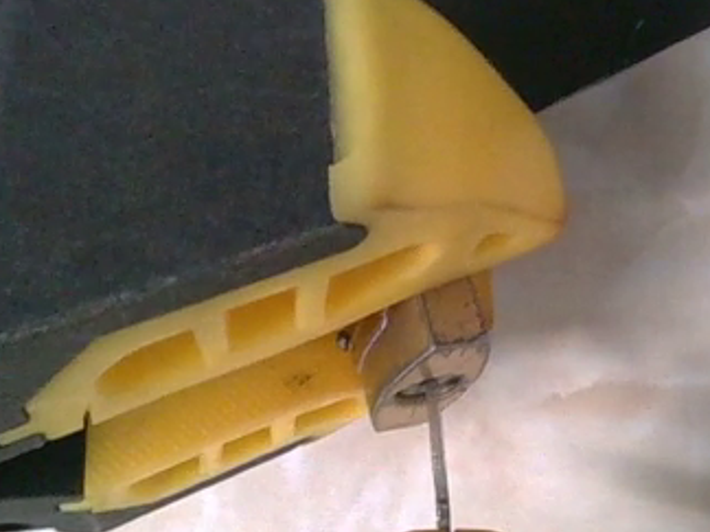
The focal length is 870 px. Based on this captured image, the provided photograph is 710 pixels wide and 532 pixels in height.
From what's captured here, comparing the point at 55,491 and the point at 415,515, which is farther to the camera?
the point at 415,515

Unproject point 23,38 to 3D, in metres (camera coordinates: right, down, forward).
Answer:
(-0.030, -0.021, 0.080)

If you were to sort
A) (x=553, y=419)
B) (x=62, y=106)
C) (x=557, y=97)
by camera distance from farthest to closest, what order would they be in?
(x=557, y=97) > (x=553, y=419) > (x=62, y=106)

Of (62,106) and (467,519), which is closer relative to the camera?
(62,106)

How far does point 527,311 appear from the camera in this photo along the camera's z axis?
0.512 feet

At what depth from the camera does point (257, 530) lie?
0.636ft

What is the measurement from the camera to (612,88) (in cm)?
16.0

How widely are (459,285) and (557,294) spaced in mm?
57

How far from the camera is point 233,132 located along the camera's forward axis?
8.0 centimetres

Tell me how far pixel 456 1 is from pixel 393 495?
93 mm

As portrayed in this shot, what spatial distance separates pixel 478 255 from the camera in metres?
0.097

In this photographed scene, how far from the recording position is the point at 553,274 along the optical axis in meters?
0.154

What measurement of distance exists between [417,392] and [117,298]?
1.92 inches

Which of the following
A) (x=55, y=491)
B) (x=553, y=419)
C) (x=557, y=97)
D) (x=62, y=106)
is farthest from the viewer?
(x=557, y=97)

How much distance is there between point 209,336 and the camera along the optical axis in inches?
3.38

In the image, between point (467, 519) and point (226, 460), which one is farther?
point (467, 519)

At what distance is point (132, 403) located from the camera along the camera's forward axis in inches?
3.57

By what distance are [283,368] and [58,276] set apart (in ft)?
0.170

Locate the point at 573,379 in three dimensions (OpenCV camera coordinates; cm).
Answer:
(3.7, 1.9, 14.2)

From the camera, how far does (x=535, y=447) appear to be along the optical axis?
0.467 feet

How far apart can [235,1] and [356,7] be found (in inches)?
0.47

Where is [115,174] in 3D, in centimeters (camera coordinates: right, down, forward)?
(-2.0, -0.8, 7.6)

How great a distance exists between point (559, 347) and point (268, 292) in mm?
79
